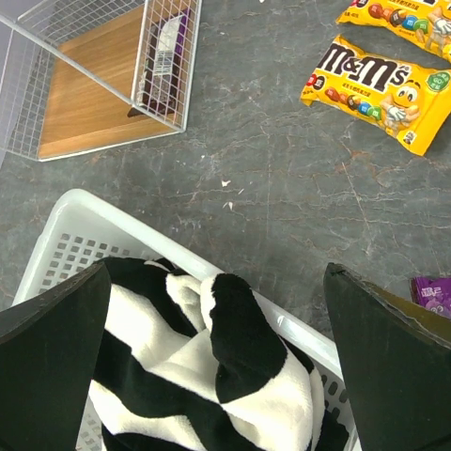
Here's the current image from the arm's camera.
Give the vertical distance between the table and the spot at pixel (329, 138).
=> 0.0cm
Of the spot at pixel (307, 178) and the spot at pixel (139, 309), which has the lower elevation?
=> the spot at pixel (307, 178)
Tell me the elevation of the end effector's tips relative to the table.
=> 20.4cm
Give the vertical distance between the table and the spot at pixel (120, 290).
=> 9.8cm
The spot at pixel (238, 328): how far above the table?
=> 12.3cm
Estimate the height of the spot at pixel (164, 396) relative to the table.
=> 9.7cm
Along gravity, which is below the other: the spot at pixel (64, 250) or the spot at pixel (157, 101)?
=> the spot at pixel (157, 101)
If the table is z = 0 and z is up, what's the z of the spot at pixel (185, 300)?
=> 7.3cm
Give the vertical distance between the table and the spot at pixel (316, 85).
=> 2.2cm
